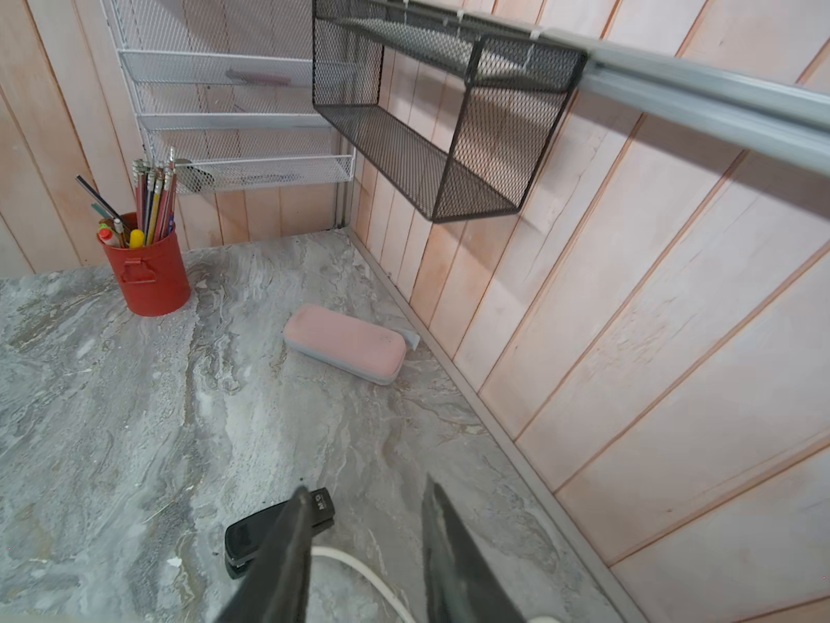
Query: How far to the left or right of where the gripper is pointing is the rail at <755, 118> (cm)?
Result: 22.4cm to the right to line up with the rail at <755, 118>.
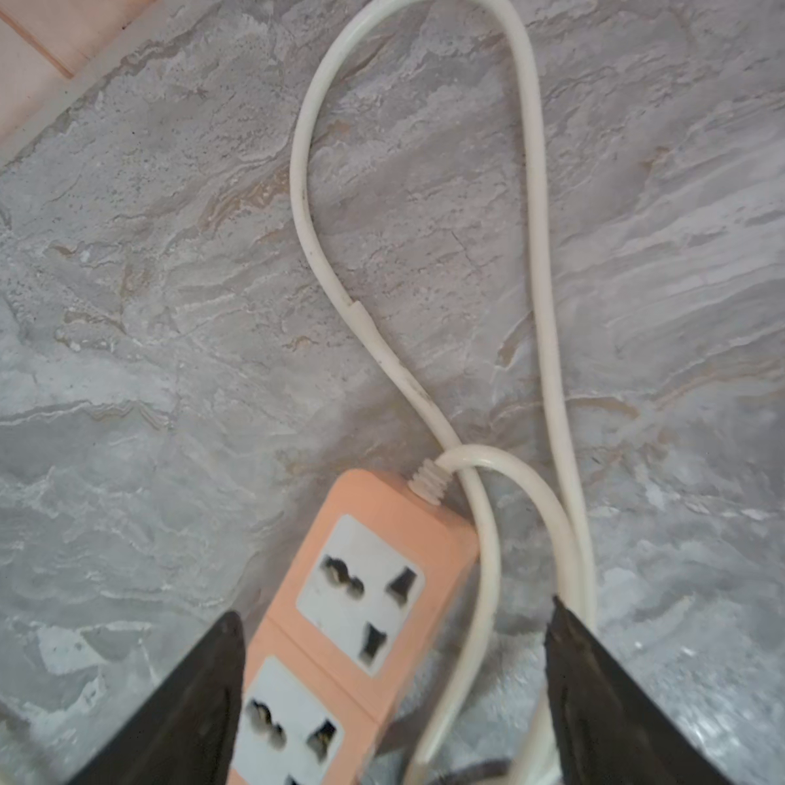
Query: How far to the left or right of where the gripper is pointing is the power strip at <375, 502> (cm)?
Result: 0.9cm to the left to line up with the power strip at <375, 502>.
